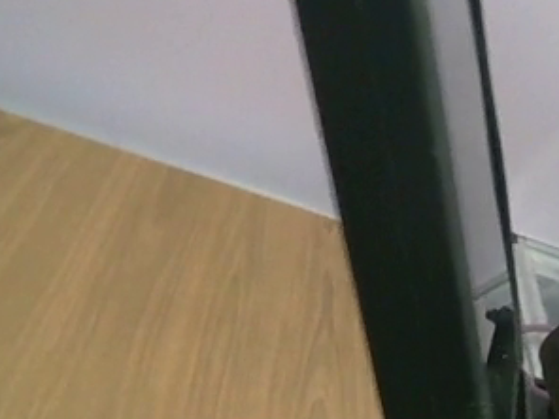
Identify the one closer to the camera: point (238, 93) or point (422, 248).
The closer one is point (422, 248).

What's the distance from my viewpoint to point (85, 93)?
The camera is 27.9 inches from point (85, 93).

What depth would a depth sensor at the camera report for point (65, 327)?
Looks like 19.7 inches.

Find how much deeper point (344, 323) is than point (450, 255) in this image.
19.4 inches behind.

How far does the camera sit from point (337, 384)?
It's roughly 20.9 inches from the lens.

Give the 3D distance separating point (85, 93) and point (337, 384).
Estimated: 14.2 inches.

